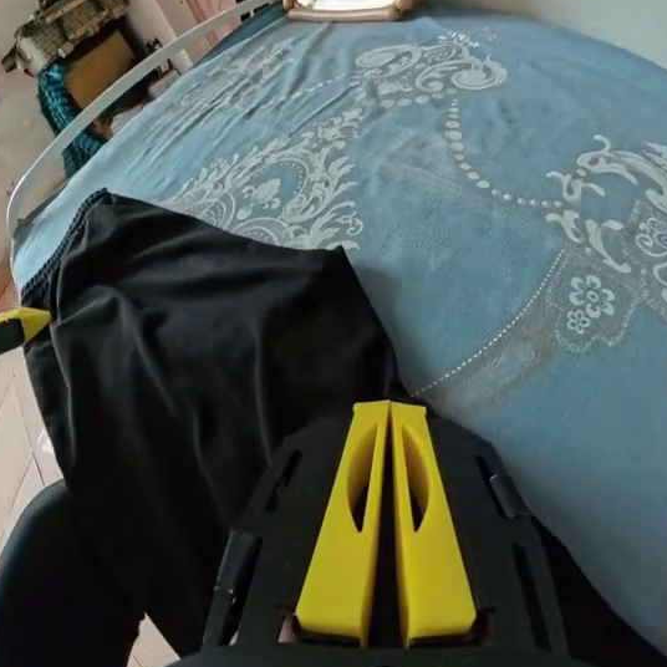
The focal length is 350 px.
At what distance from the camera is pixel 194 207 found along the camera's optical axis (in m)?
0.432

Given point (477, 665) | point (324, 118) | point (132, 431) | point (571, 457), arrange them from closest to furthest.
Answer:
point (477, 665), point (571, 457), point (132, 431), point (324, 118)

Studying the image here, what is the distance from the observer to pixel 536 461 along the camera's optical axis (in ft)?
0.626

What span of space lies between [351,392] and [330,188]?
0.774 feet

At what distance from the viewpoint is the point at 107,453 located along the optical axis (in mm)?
274

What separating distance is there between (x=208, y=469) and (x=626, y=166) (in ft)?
1.640

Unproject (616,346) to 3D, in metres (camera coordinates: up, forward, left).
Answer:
(0.002, 0.206, -0.207)

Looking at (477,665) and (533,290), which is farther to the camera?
(533,290)

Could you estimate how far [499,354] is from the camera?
23.3 centimetres

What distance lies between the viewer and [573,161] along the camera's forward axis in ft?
0.976

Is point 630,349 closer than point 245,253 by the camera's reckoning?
Yes

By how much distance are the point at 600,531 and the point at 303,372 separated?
23.3 cm

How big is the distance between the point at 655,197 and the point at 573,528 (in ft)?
1.109

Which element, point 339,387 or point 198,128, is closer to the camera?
point 339,387

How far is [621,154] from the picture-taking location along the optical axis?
0.285m

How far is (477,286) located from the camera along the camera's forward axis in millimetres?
263

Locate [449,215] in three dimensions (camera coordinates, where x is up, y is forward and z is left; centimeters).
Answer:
(11.0, 30.3, -10.1)

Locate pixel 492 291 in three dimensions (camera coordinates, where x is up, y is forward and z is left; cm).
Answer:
(3.7, 25.7, -12.1)

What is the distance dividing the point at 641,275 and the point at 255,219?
377 millimetres

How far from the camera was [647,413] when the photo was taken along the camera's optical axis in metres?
0.177

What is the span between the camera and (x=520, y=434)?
202mm

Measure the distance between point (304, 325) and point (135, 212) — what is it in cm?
31.7

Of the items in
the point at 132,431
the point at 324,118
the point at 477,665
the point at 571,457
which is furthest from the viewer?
the point at 324,118
